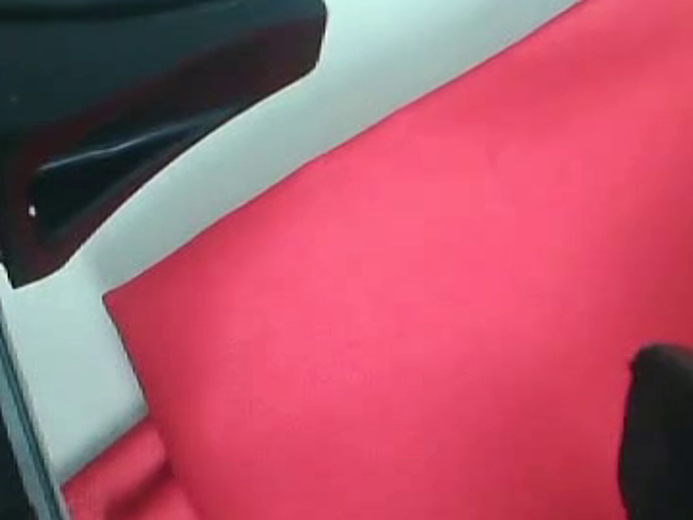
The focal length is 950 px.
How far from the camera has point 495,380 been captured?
29.7cm

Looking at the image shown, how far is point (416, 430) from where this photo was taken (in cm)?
29.6

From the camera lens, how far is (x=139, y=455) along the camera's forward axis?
1.000ft

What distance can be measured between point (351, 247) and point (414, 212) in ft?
0.08

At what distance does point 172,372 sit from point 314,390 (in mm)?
46

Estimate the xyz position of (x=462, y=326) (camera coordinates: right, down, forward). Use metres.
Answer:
(0.036, 0.020, 0.302)

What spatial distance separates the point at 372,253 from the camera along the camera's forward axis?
1.022ft

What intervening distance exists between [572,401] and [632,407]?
0.19 m

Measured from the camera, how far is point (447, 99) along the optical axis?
1.054 ft

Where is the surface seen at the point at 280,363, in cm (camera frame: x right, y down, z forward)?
(-2.1, 3.2, 30.5)

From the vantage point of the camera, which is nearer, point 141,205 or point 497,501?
point 497,501

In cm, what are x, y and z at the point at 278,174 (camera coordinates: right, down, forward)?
(-2.4, -3.0, 32.9)

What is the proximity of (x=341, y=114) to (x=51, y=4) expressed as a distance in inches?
7.74

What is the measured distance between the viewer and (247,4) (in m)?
0.15

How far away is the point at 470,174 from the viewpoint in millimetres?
315

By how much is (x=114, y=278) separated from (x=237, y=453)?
0.07m

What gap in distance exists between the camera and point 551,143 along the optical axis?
31.4 cm

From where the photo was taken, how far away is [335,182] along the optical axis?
0.32m

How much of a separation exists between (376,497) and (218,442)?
0.05 meters
